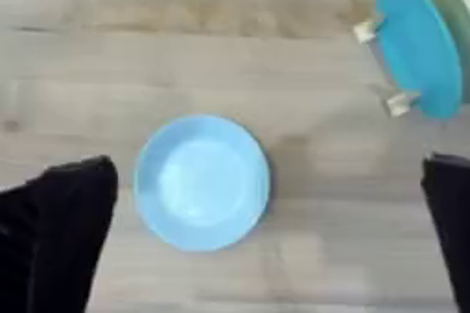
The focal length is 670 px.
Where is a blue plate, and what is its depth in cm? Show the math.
Location: (203, 170)
Endpoints: (200, 116), (200, 251)
Apparent size = 251 - 116 = 135 px
Actual size: about 11.3 cm
Distance = focal length * actual size / apparent size = 670 * 11.3 / 135 = 56.1 cm
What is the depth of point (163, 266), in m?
0.572
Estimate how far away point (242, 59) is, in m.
0.579
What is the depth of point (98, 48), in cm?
58.2
